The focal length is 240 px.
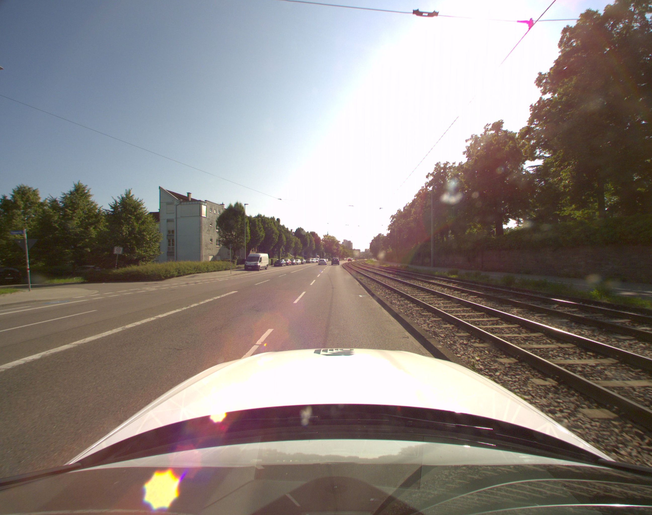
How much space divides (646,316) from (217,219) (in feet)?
156

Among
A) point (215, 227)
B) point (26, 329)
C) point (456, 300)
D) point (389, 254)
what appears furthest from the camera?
point (389, 254)

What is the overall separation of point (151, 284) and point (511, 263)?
89.5 feet

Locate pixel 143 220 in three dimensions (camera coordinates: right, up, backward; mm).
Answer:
(-19522, 3646, -25379)

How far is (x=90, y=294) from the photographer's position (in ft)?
43.5

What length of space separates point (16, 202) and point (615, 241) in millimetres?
54156

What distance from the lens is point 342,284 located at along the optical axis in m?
14.7

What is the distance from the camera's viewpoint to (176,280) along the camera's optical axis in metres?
21.4

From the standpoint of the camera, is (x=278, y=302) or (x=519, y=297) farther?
(x=519, y=297)

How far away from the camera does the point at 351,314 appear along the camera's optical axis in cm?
664

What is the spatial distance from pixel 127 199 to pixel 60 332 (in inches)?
1002

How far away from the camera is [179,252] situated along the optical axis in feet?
131

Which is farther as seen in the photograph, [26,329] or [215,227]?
[215,227]

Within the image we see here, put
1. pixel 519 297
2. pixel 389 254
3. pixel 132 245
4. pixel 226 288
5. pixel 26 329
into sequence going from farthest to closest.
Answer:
pixel 389 254 → pixel 132 245 → pixel 226 288 → pixel 519 297 → pixel 26 329

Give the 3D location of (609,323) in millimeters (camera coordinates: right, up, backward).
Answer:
(6034, -1428, -5275)

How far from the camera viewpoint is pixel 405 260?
167ft

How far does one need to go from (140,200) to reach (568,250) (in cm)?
3581

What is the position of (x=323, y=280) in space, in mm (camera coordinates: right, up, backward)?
(-534, -1710, -17583)

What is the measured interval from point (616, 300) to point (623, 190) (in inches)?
522

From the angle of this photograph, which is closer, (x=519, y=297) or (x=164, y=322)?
(x=164, y=322)

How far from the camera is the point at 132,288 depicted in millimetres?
15445

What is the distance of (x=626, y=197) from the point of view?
49.1ft

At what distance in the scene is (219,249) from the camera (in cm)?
4404
